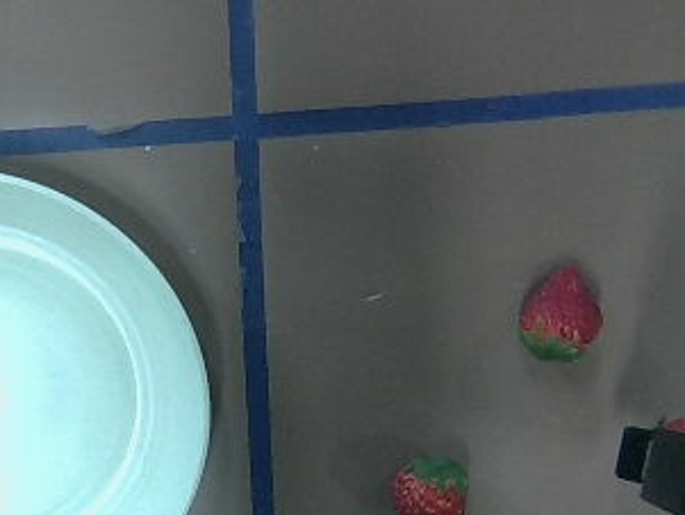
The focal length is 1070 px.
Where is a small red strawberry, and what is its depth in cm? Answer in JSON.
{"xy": [428, 491], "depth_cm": 44.6}
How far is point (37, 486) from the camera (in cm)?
46.1
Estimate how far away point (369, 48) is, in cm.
42.2
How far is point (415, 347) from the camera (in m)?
0.46
